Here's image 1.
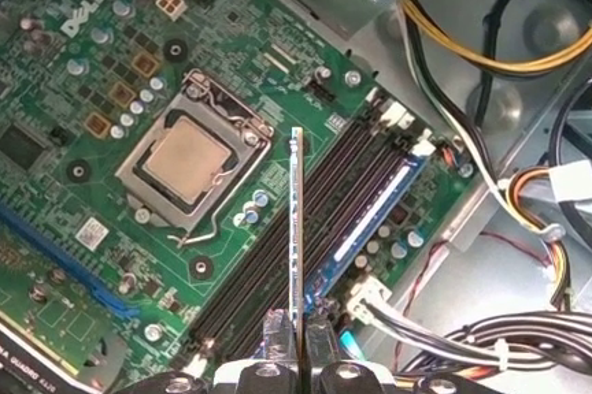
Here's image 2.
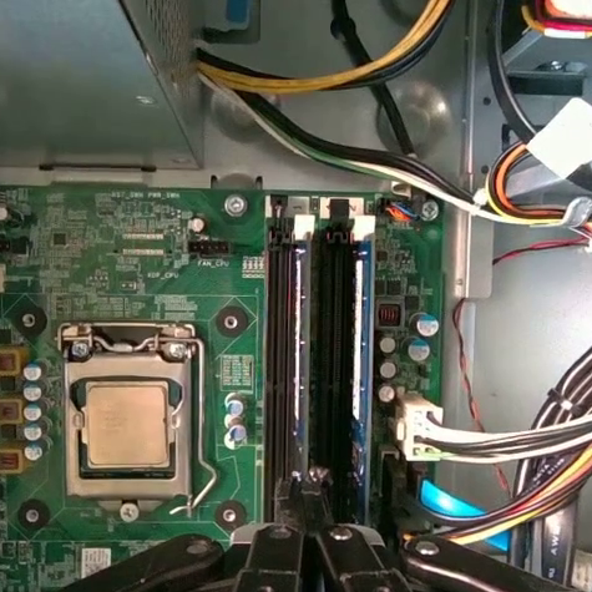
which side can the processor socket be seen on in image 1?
Left
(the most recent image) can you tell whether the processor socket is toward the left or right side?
Left
